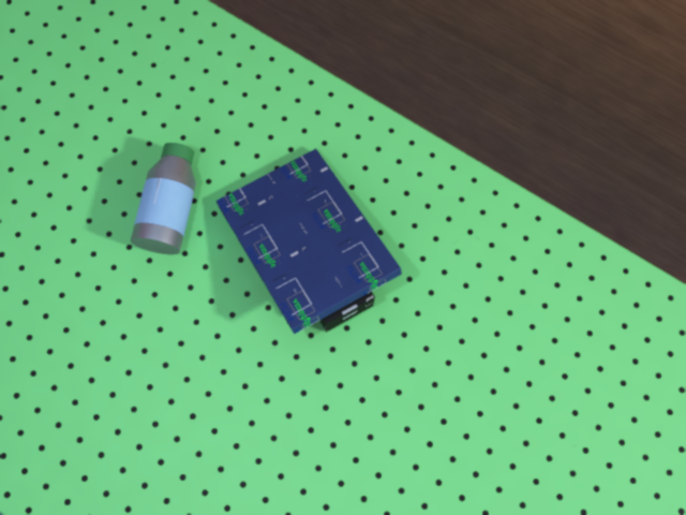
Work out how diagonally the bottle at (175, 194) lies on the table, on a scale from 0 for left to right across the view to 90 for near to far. ~80 degrees
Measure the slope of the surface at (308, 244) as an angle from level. ~16 degrees
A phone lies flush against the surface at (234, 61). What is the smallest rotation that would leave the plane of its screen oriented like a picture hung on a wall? ~90 degrees
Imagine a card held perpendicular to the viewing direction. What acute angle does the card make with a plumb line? ~74 degrees
